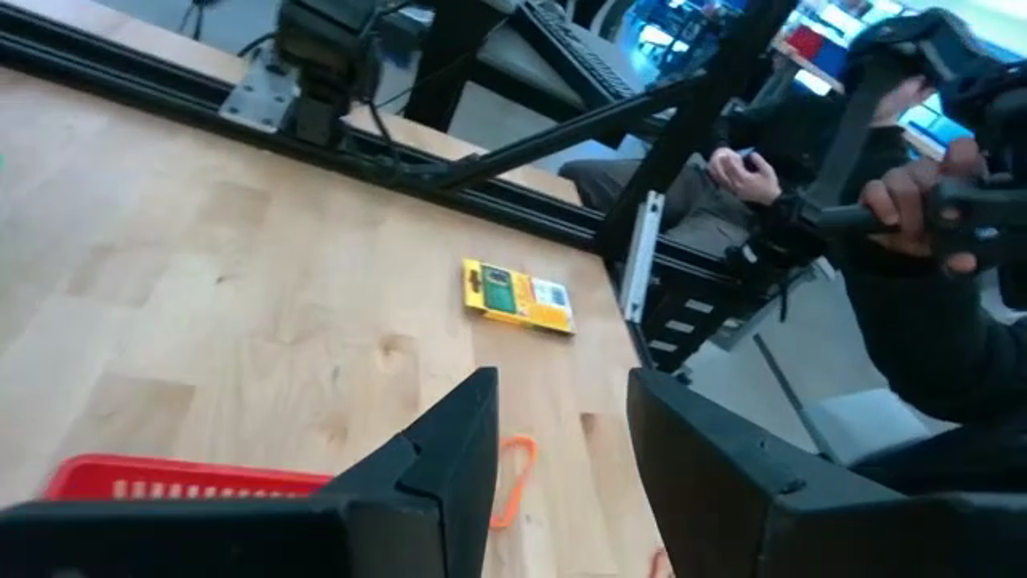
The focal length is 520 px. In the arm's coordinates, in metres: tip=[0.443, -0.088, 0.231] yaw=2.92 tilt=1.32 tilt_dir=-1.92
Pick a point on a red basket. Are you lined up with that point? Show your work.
Red basket: pixel (98, 476)
Going straight down, the gripper lands: below the picture
Gap right in the picture ≈ -0.123 m
Gap up in the picture ≈ 0.051 m
Picture right, in the arm's axes = (cos(yaw), sin(yaw)) = (cos(2.92), sin(2.92)) = (-0.976, 0.220)
Picture up, in the arm's axes = (-sin(yaw), cos(yaw)) = (-0.220, -0.976)
Move = gap right × picture right + gap up × picture up = -0.123 × (-0.976, 0.220) + 0.051 × (-0.220, -0.976) = (0.109, -0.077) m
Target = tip + move = (0.443, -0.088) + (0.109, -0.077) = (0.552, -0.165) m
Length of the move = √(0.109² + (-0.077)²) = 0.133 m
Lined up (within 0.02 m)? 0.133 ≥ 0.02, so no
